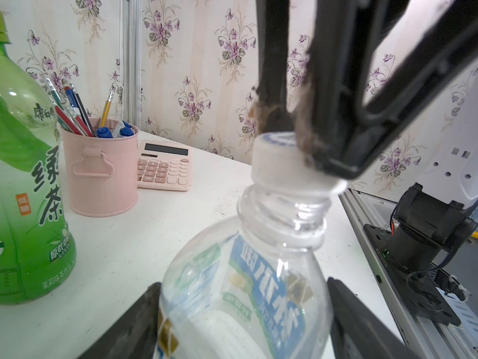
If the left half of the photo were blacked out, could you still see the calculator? no
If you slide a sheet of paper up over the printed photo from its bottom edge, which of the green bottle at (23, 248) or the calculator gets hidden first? the green bottle
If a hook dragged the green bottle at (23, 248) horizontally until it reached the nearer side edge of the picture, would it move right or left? left
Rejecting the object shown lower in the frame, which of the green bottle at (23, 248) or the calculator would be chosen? the calculator
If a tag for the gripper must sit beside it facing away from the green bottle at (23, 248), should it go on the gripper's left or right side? right
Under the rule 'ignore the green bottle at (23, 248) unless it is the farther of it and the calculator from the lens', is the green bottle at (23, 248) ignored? yes
